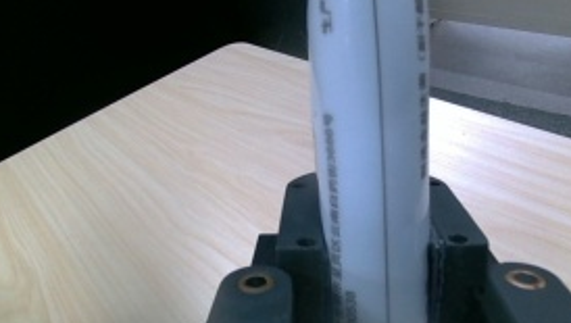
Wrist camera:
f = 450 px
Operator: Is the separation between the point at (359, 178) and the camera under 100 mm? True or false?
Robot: true
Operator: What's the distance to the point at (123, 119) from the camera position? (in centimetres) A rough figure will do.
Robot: around 52 cm
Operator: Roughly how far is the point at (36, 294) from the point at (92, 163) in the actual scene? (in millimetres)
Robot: around 160 mm
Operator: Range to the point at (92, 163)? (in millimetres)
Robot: around 456 mm
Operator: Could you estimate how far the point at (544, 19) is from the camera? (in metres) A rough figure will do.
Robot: around 1.25 m
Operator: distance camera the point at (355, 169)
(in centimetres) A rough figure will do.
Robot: around 7 cm
